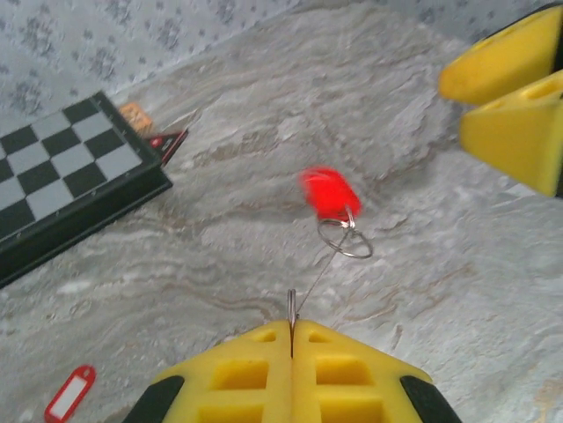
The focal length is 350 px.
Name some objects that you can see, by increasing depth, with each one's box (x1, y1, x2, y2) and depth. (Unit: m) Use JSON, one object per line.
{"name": "red key tag", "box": [44, 365, 96, 423], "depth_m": 0.286}
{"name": "black checkered chessboard", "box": [0, 93, 161, 253], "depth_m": 0.394}
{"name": "red black triangular object", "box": [145, 129, 188, 167], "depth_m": 0.453}
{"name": "small wooden block", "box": [120, 102, 153, 136], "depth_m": 0.484}

